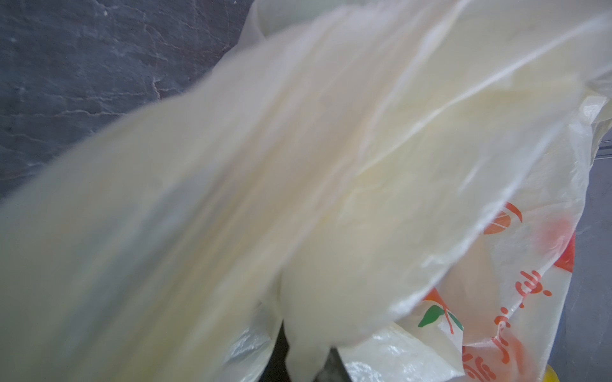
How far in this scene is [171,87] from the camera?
0.120m

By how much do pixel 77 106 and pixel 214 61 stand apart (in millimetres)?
71

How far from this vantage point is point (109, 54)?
0.351 ft

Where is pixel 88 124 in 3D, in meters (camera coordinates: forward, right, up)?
(0.101, -0.103, 0.025)

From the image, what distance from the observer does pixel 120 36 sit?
0.361 feet

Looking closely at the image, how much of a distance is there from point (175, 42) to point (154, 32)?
1.0cm

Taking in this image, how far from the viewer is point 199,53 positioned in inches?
5.07

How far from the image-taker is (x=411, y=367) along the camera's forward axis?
0.088 meters

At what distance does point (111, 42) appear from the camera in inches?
4.24

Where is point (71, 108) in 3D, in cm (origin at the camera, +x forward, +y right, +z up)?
(9.9, -10.8, 3.2)

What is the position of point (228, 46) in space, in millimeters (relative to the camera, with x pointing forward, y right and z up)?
(138, -50, 81)

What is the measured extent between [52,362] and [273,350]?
106 mm

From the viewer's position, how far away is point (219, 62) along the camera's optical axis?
0.134 meters

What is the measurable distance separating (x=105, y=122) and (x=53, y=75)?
2.5 centimetres

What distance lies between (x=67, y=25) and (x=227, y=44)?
0.073 meters

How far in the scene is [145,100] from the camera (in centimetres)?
11.3

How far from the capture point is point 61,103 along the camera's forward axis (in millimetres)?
97

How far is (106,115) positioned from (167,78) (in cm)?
3.4
